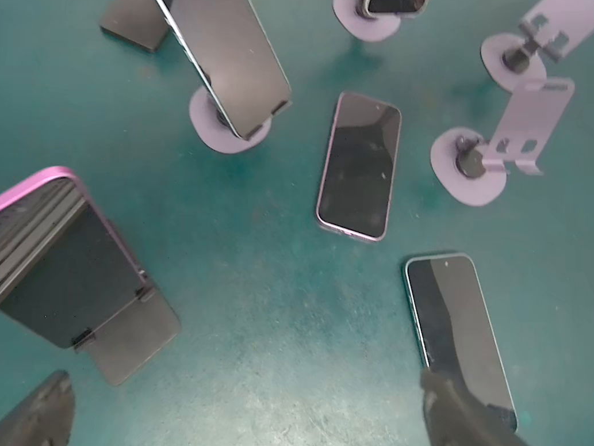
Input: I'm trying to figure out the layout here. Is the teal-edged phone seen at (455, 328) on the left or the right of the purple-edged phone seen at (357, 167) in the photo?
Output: Right.
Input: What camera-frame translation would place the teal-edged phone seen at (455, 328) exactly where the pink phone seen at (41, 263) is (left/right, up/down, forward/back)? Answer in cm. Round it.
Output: Left by 31 cm, then up by 9 cm, then back by 14 cm.
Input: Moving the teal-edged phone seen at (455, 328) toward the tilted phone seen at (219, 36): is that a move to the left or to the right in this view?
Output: Left.
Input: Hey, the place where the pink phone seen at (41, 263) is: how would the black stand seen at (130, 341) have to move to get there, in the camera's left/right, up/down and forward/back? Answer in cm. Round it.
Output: Left by 2 cm, then up by 8 cm, then back by 11 cm.
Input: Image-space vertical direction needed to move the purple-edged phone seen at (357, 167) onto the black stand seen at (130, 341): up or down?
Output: Down.
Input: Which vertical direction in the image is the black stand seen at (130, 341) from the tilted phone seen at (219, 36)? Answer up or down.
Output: Down.
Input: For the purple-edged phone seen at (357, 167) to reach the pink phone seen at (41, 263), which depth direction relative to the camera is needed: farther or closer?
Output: Closer.
